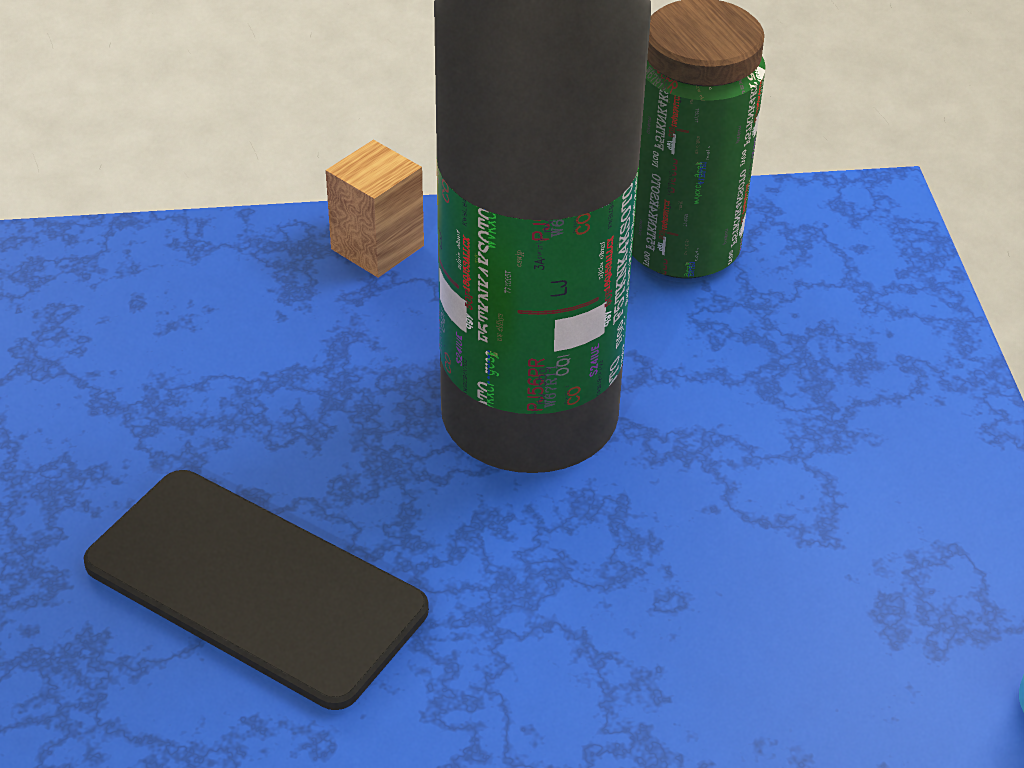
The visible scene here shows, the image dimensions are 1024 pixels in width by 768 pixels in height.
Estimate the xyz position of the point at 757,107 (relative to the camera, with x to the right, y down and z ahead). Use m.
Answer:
(0.122, -0.138, 0.907)

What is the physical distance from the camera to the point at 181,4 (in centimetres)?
282.8

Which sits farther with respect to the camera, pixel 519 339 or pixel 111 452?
pixel 111 452

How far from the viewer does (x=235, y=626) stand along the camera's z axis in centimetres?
78.9

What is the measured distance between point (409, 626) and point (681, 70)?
29.9cm

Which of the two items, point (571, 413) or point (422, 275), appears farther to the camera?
point (422, 275)

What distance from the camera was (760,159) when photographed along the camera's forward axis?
256.8cm

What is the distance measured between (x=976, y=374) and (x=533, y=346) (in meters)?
0.252

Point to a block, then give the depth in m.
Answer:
(375,207), 0.934 m

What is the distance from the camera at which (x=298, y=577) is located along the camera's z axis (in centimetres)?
80.9

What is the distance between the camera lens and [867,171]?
3.411 feet

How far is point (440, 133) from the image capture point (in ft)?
2.512

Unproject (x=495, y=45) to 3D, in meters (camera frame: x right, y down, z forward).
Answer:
(-0.006, -0.132, 0.707)

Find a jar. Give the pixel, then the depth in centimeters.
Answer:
(697, 136), 89.8 centimeters

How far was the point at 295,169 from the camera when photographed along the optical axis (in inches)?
99.80

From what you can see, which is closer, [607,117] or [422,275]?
[607,117]

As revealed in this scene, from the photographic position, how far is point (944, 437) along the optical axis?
0.889 meters

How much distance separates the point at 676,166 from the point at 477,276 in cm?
16.8

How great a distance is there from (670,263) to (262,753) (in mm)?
351
